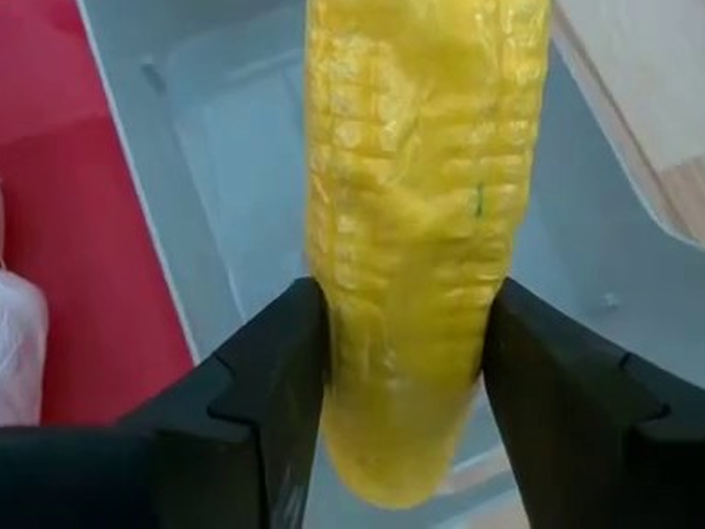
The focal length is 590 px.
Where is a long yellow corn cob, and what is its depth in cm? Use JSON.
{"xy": [427, 129], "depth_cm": 8.4}
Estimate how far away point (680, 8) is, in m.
0.263
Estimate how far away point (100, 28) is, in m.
0.166
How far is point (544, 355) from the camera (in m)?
0.077
